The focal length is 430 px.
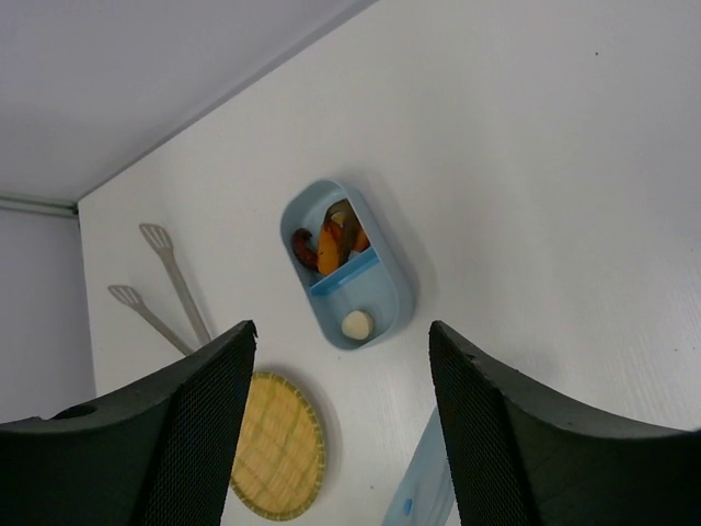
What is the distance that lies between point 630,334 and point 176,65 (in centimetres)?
59.2

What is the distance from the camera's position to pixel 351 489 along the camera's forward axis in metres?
0.485

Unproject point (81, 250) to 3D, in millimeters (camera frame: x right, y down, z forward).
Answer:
(-564, -34, 893)

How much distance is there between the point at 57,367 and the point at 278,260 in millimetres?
557

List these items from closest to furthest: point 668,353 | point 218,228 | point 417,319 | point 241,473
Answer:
1. point 668,353
2. point 417,319
3. point 241,473
4. point 218,228

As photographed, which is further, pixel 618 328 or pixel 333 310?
pixel 333 310

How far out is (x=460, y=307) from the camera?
0.426 metres

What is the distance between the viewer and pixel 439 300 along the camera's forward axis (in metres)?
0.439

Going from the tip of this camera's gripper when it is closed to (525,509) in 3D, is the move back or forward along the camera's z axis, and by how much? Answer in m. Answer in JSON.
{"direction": "back", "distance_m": 0.079}

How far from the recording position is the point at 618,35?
0.362 meters

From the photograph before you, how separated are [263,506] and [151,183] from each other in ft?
1.718

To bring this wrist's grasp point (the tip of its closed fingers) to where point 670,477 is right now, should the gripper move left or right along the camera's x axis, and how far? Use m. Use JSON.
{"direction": "right", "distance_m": 0.036}

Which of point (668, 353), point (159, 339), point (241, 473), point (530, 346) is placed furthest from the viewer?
point (159, 339)

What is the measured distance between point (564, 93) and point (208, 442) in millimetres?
413

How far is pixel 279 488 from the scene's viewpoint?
52.3 cm

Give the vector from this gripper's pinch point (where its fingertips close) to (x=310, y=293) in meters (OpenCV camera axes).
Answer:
(-0.041, 0.009, 0.333)

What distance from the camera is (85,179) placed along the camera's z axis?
2.600 feet

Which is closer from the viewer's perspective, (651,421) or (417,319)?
(651,421)

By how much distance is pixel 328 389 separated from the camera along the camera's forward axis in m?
0.507

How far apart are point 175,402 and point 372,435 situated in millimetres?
429

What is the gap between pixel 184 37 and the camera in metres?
0.510

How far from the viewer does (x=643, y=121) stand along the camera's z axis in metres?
0.350

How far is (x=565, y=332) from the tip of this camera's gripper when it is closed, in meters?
0.300

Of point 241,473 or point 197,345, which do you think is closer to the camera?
point 241,473

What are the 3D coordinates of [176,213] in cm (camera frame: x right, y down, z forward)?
(-27.3, -8.4, 67.3)

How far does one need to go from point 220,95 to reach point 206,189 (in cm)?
13.8

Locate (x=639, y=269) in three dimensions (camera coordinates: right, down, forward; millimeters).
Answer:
(237, 2, 348)
